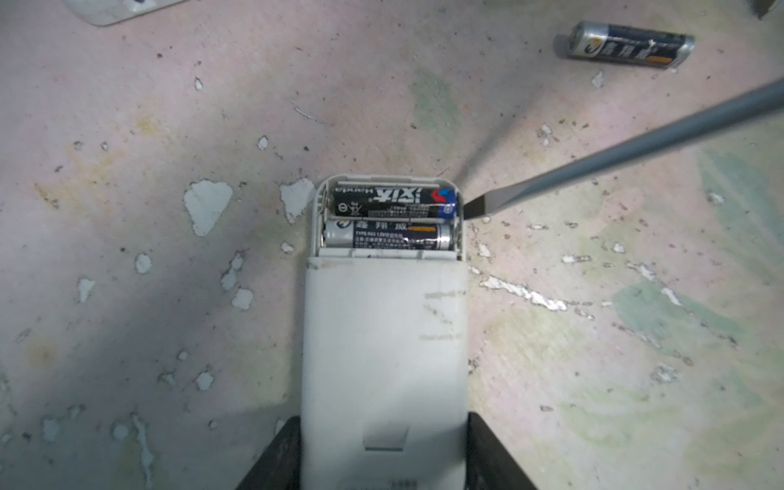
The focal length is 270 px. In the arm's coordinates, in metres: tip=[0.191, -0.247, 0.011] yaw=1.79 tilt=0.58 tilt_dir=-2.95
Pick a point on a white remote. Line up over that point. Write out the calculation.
White remote: pixel (382, 339)
Going straight down, the gripper lands at: (378, 427)
Offset right in the picture ≈ 0.000 m
Offset up in the picture ≈ 0.029 m
Picture right, in the arm's axes = (cos(yaw), sin(yaw)) = (cos(1.79), sin(1.79)) = (-0.217, 0.976)
Picture up, in the arm's axes = (-sin(yaw), cos(yaw)) = (-0.976, -0.217)
Move = offset right × picture right + offset up × picture up = 0.000 × (-0.217, 0.976) + 0.029 × (-0.976, -0.217) = (-0.028, -0.006) m
New position = tip + move = (0.191, -0.247) + (-0.028, -0.006) = (0.163, -0.253) m
Distance to move = √((-0.028)² + (-0.006)²) = 0.029 m
Lined up to begin with (within 0.02 m)? 0.029 ≥ 0.02, so no
